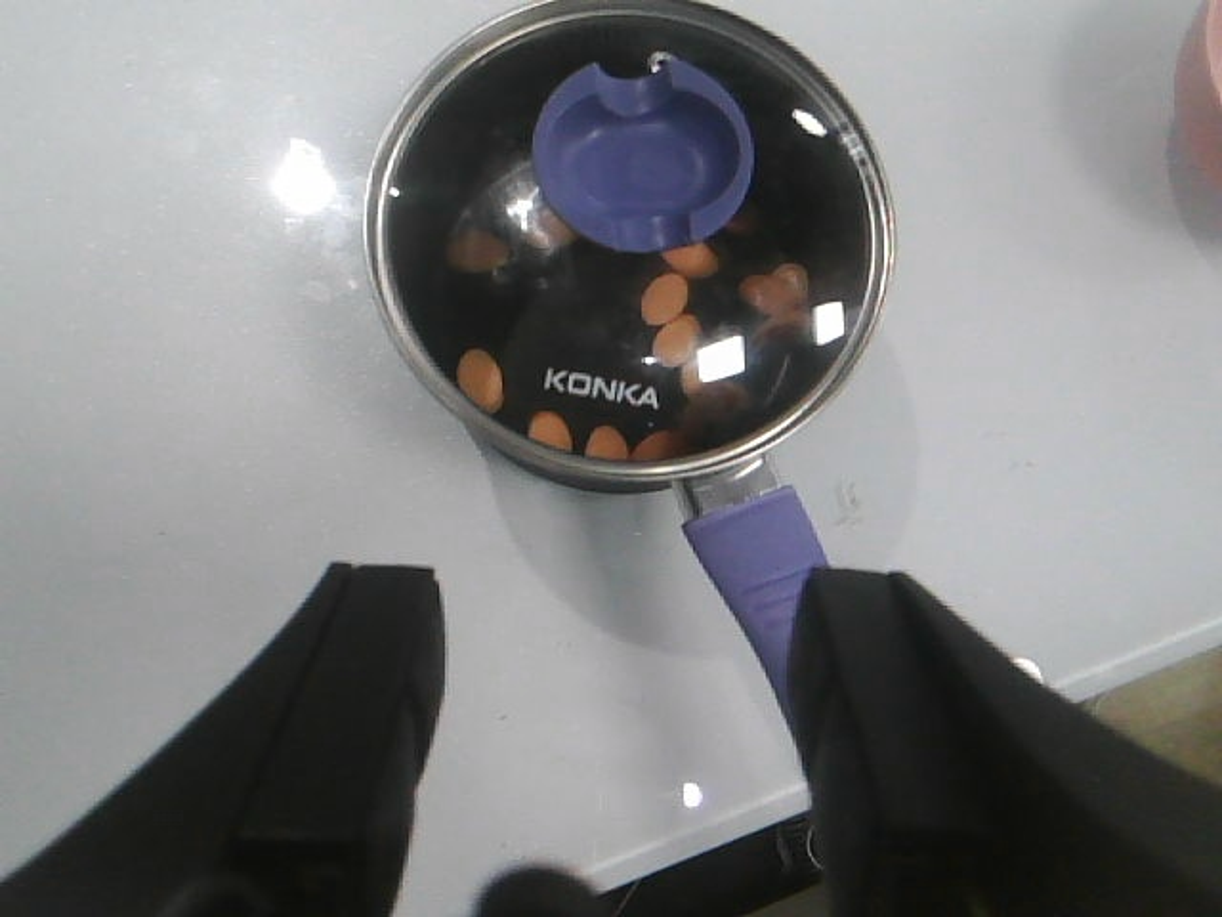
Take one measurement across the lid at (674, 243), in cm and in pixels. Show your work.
Real size ≈ 16.9 cm
Edges: (371, 243), (890, 243)
Apparent size = 890 - 371 = 519 px
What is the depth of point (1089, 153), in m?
0.42
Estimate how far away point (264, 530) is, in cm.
36.9
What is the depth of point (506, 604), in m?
0.37
